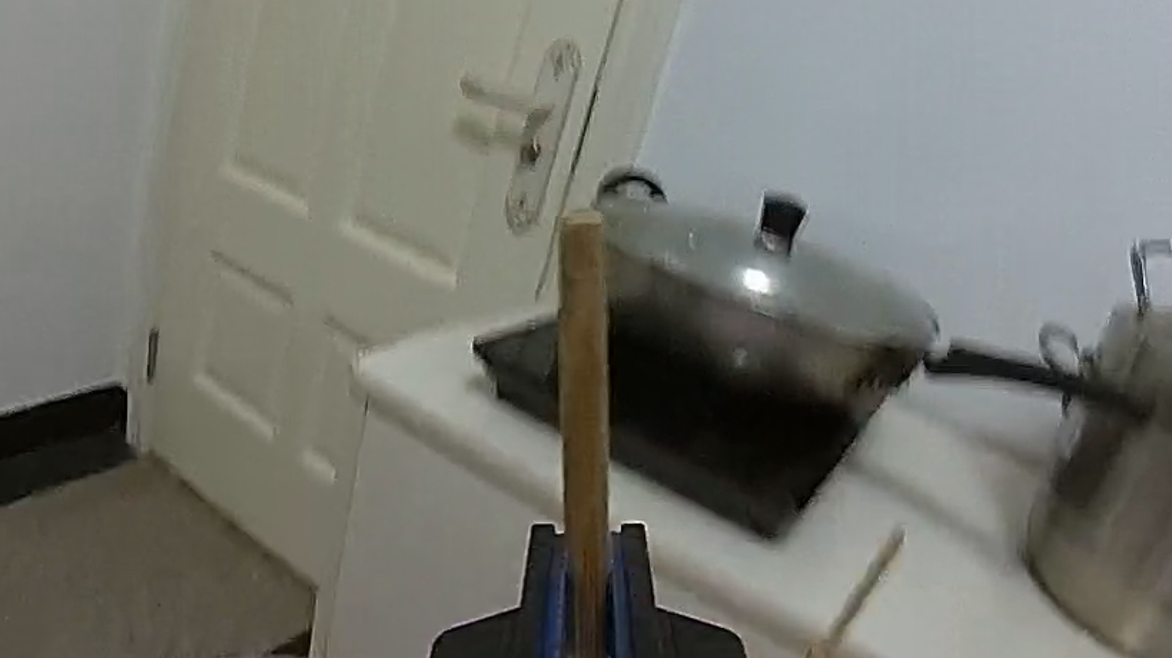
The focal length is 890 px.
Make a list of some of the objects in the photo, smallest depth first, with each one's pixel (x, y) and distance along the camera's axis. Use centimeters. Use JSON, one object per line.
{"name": "stainless steel pot", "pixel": [764, 309], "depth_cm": 61.7}
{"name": "black induction cooktop", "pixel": [756, 462], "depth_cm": 62.3}

